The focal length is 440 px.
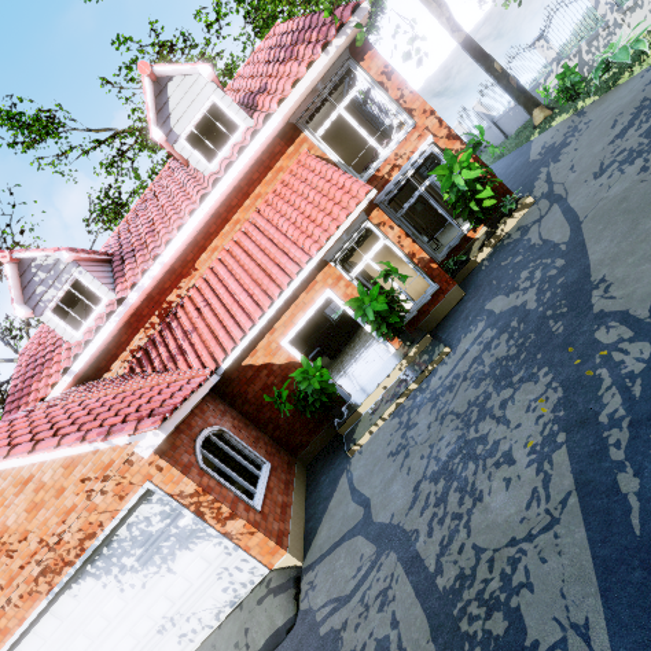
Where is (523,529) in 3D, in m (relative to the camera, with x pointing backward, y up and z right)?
(-3.93, -1.93, 1.88)

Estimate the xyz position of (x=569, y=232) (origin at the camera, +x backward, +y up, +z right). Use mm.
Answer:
(-8256, 1685, 4538)

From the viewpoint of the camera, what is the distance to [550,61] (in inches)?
717

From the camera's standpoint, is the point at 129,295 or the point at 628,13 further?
the point at 628,13

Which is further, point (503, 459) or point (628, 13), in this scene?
point (628, 13)

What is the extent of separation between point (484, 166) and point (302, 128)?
15.7ft

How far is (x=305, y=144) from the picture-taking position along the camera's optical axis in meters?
12.2

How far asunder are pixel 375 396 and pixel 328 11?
271 inches

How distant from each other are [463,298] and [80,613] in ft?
32.7

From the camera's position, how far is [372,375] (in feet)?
35.3

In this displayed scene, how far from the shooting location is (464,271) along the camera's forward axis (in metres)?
11.7

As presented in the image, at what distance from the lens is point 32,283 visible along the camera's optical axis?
12418 mm

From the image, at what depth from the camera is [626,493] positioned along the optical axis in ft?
11.1

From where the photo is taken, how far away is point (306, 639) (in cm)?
543

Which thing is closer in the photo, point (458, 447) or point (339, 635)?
point (339, 635)

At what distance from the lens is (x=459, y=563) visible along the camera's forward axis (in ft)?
14.0

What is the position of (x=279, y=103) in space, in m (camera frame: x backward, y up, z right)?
(-11.97, 5.65, -1.16)

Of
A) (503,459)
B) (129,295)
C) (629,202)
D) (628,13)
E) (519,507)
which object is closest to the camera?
(519,507)

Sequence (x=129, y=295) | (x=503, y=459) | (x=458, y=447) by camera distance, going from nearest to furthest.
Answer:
(x=503, y=459)
(x=458, y=447)
(x=129, y=295)

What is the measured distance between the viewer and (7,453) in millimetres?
6606

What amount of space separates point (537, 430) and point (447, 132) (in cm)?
980

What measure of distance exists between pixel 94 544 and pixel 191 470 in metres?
1.95

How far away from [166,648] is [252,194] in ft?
34.5
